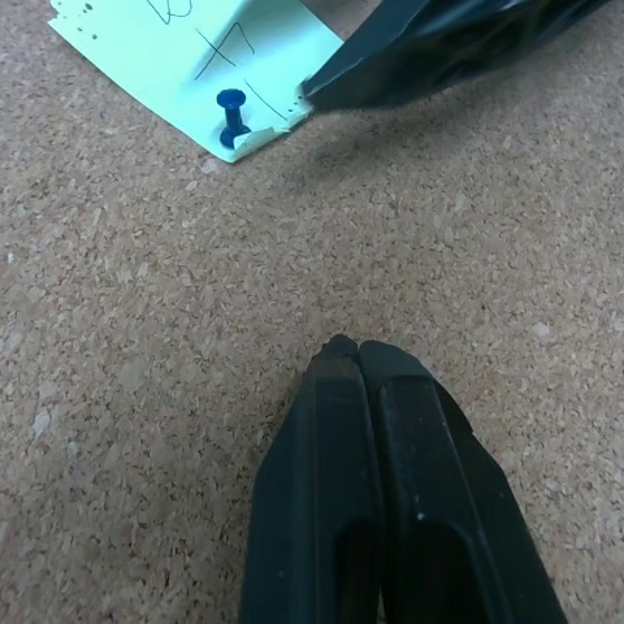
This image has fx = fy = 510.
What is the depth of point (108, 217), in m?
0.12
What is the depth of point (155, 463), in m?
0.10
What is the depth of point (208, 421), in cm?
9.9
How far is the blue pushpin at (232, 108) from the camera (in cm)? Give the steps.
Actual size ≈ 1.1 cm
Edges: (231, 88), (235, 136)
Size in pixels = √((235 − 231)² + (136 − 88)²) = 48 px
Distance = focal length × actual size ÷ size in pixels = 510 × 1.1 ÷ 48 = 11.7 cm
